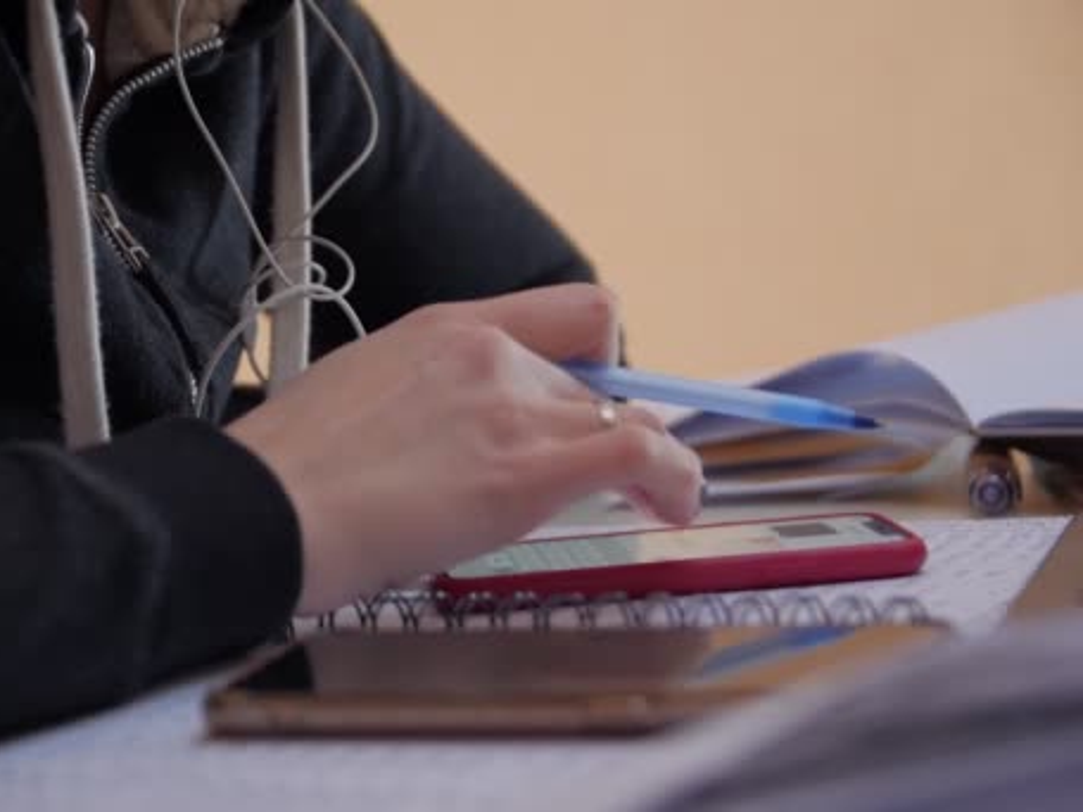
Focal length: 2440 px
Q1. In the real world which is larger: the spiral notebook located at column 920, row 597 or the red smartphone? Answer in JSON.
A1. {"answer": "spiral notebook"}

